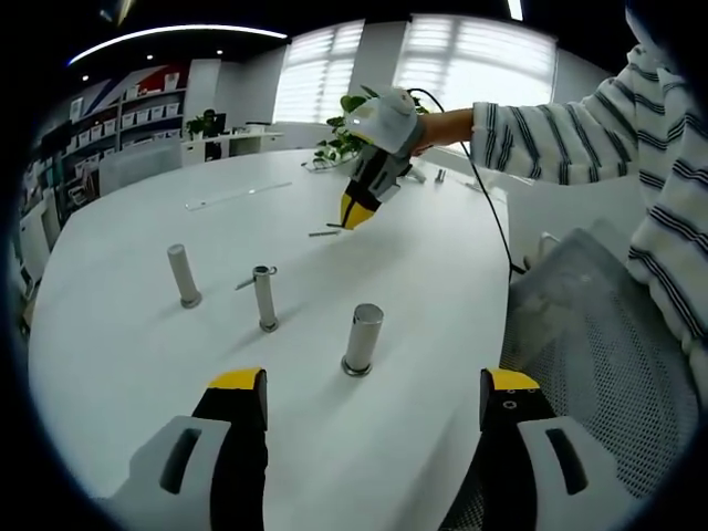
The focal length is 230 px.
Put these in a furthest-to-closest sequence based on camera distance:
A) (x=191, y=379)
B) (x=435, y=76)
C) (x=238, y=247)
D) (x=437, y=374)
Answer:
(x=435, y=76) > (x=238, y=247) > (x=437, y=374) > (x=191, y=379)

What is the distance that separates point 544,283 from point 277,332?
0.356 m

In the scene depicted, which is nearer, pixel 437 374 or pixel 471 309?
pixel 437 374

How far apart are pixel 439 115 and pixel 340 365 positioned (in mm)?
302

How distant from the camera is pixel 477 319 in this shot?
0.265 m

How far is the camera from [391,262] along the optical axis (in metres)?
0.335

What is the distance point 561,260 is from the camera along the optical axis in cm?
25.9

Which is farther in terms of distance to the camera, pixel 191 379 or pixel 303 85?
pixel 303 85

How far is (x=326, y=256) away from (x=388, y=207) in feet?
0.910

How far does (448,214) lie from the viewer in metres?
0.611

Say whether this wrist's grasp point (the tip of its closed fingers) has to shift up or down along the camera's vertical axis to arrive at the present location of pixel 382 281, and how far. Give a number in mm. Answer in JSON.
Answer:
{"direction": "up", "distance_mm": 45}

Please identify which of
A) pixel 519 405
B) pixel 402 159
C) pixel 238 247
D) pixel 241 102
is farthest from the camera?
pixel 241 102

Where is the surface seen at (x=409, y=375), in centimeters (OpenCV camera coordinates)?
(3.5, 9.1, 18.8)

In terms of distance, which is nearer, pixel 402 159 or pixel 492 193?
pixel 402 159

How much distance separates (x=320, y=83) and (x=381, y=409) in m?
3.888

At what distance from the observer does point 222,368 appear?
15.3 centimetres

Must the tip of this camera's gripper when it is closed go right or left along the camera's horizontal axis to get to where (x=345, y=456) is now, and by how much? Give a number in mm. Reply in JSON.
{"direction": "left", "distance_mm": 20}

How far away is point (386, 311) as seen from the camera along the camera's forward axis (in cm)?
25.1

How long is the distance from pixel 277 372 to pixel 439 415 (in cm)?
13.6

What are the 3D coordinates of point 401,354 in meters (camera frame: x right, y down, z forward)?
(0.029, 0.078, 0.206)

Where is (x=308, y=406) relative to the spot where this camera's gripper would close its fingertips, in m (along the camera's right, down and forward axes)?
(-0.049, 0.042, 0.033)

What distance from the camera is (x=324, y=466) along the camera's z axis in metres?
0.112

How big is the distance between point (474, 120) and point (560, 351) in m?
0.296

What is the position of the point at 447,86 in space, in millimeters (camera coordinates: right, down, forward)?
(825, -1945, 1814)

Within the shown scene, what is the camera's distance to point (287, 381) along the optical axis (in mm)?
162

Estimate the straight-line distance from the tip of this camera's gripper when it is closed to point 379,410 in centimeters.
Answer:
6.4

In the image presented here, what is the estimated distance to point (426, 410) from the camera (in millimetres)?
160
